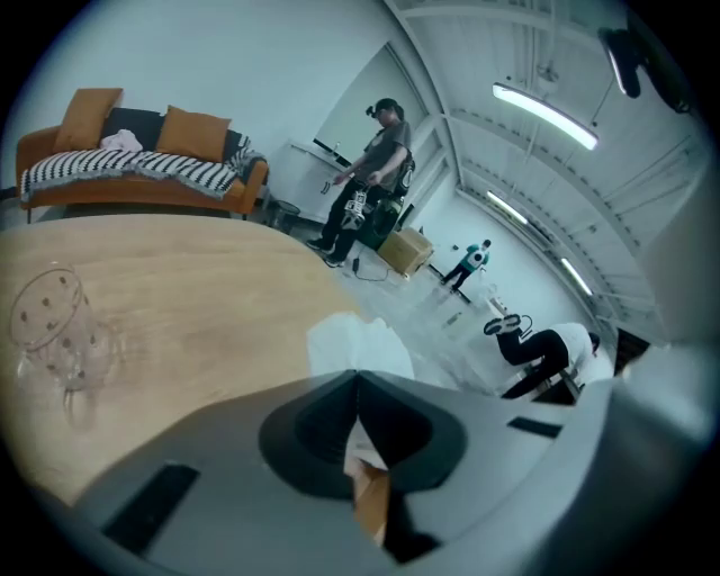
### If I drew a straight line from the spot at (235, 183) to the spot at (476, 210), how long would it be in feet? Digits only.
18.0

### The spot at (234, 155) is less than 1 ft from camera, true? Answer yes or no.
no

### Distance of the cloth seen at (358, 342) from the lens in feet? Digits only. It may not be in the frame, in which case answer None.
0.4

